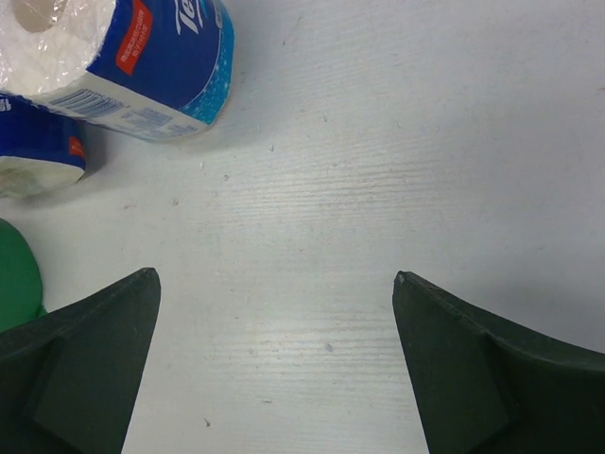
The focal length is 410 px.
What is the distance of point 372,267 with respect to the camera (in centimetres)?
24.8

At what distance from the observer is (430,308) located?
0.112 metres

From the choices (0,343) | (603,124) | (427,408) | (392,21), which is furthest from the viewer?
(392,21)

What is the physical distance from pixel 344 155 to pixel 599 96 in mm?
134

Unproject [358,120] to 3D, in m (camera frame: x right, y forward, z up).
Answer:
(0.034, 0.251, 0.065)

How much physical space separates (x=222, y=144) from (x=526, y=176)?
0.185 meters

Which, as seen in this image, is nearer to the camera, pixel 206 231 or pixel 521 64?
pixel 521 64

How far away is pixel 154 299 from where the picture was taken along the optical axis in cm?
14.2

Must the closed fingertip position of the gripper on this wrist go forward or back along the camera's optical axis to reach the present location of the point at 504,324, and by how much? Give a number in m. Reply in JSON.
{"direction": "back", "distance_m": 0.053}

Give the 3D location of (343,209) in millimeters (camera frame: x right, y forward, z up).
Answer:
(25, 254, 11)

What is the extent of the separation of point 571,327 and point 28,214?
1.295 feet

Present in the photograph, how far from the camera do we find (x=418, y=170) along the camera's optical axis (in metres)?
0.241

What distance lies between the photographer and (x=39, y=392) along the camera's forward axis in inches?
2.87

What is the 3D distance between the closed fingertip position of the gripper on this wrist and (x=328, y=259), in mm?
110

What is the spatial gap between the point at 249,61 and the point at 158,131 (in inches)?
3.02

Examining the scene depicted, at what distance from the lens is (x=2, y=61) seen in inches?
7.54

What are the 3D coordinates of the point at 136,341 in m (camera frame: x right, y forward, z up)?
(-0.051, 0.122, -0.035)

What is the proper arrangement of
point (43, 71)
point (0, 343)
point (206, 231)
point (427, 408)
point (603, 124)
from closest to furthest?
1. point (0, 343)
2. point (427, 408)
3. point (43, 71)
4. point (603, 124)
5. point (206, 231)

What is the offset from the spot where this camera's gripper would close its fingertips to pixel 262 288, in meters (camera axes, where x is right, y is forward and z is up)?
(-0.017, 0.120, -0.023)

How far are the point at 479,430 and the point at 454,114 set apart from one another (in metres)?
0.189

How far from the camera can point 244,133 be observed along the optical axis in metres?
0.274

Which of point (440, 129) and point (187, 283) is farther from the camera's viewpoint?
point (187, 283)

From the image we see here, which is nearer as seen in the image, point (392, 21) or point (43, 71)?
point (43, 71)

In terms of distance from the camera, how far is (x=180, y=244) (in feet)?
0.948

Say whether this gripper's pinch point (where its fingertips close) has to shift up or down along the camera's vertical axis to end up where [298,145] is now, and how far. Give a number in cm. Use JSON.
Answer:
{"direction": "up", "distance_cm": 7.0}

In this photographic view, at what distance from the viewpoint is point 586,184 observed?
8.48 inches
